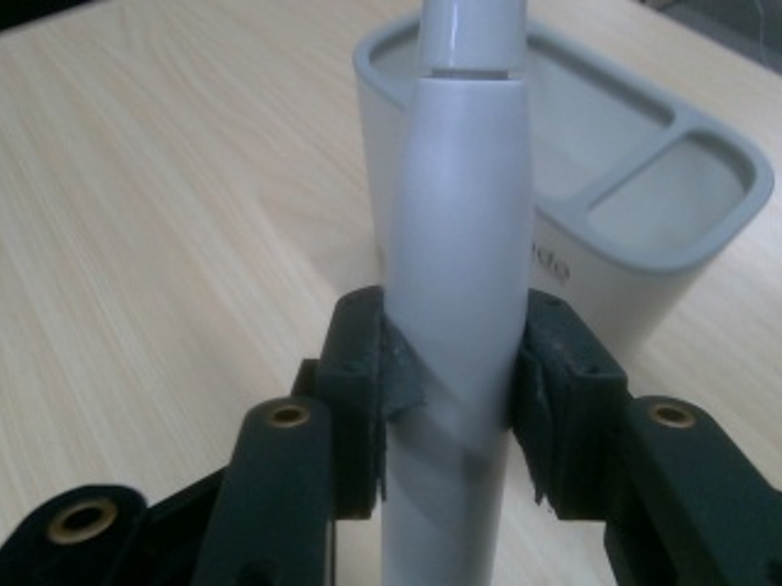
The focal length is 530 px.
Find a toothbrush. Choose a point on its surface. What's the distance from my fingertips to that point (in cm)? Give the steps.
Where the fingertips would meet: pixel (439, 323), depth ~ 11.2 cm
Toothbrush: pixel (460, 216), depth ~ 7.9 cm
Forward = object depth - fingertip depth = 7.9 - 11.2 = -3.3 cm
Right of the fingertips ~ 0.1 cm
Down from the fingertips ~ -1.8 cm
Straight-line distance = sqrt(forward**2 + right**2 + down**2) = sqrt((-3.3)**2 + 0.1**2 + (-1.8)**2) = 3.8 cm
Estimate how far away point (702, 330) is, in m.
0.267
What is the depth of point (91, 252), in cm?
29.5
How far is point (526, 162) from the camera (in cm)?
8.1
